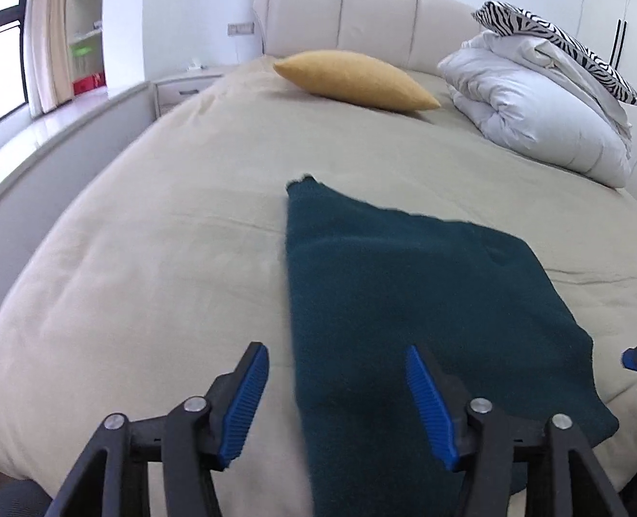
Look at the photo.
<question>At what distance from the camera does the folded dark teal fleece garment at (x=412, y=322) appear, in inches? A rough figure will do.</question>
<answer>7 inches</answer>
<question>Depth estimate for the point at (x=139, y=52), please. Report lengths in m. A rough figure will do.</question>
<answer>1.15 meters</answer>
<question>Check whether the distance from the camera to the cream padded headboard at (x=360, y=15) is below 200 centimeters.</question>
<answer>Yes</answer>
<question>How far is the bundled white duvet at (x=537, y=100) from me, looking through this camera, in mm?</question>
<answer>480 millimeters</answer>
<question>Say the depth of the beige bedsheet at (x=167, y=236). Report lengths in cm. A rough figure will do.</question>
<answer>25 centimeters</answer>
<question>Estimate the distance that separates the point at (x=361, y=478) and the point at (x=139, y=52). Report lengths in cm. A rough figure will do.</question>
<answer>196 centimeters</answer>
